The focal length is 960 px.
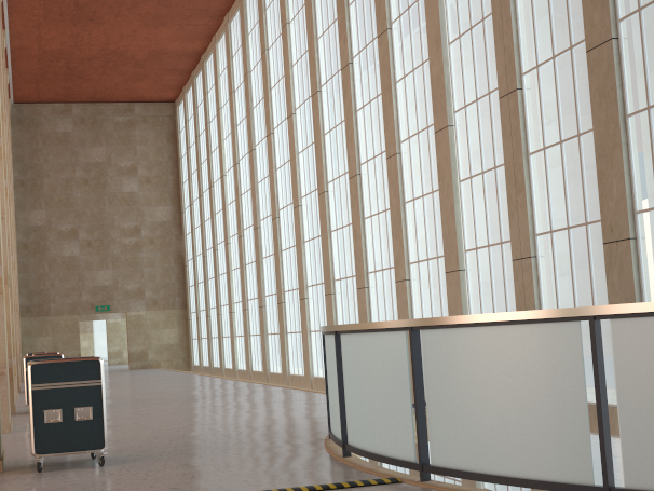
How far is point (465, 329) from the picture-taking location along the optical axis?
9686mm

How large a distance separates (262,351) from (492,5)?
2413 cm

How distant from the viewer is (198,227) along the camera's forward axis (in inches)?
2244

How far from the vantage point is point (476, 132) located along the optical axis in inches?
883

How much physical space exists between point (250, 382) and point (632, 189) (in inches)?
791

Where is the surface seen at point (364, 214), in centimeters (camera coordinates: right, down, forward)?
(112, -96, 2960)

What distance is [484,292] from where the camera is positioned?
22358mm

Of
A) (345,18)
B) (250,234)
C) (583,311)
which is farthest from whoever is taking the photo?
(250,234)

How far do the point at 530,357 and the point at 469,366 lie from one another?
794 millimetres

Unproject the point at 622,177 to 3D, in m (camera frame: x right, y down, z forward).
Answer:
(5.06, -1.16, 17.02)

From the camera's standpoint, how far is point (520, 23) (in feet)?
66.9

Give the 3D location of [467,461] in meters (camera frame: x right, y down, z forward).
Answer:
(1.40, 2.17, 9.67)

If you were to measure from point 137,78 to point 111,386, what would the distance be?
2443 cm

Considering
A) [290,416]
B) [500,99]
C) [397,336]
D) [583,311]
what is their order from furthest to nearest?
[500,99] → [290,416] → [397,336] → [583,311]

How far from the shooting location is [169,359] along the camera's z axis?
6079 centimetres

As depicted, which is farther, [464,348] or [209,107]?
[209,107]

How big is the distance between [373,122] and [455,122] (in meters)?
5.53

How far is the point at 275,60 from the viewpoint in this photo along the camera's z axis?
38829 millimetres

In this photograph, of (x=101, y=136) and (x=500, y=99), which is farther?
(x=101, y=136)

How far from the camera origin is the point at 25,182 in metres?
59.2

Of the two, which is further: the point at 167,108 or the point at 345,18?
the point at 167,108

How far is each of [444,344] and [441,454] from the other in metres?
1.16

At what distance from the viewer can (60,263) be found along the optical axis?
59334 millimetres
